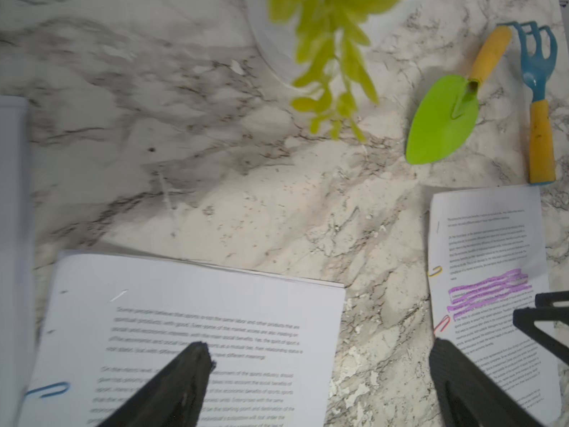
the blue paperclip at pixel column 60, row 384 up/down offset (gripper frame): 7.7 centimeters down.
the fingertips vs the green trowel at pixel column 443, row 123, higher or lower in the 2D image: Lower.
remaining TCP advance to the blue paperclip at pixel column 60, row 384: 3.3 centimeters.
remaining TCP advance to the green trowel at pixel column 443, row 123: 20.7 centimeters.
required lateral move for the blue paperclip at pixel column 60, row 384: Left.
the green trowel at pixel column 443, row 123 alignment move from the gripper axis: 13.7 centimeters to the right, 5.4 centimeters up.
